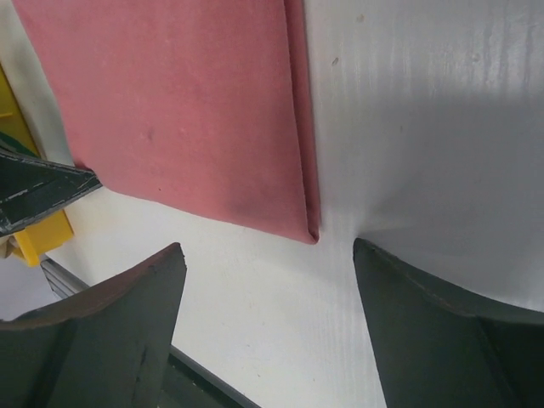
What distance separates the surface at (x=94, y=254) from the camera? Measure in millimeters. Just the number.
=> 425
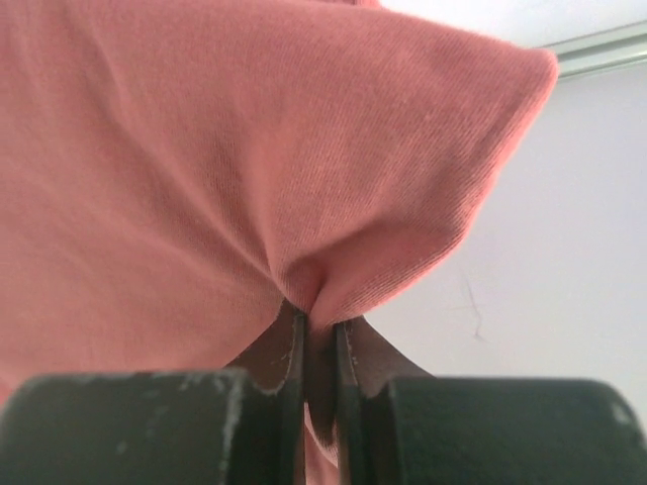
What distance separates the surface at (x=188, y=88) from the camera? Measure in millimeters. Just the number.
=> 130
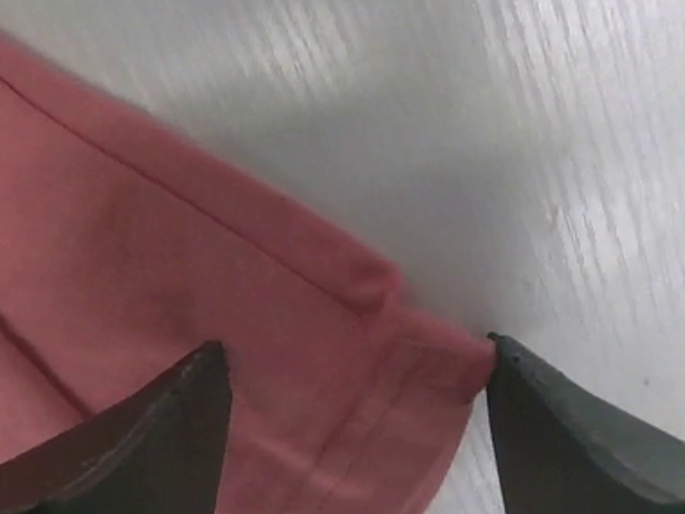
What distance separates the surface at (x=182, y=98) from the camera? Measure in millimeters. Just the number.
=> 139
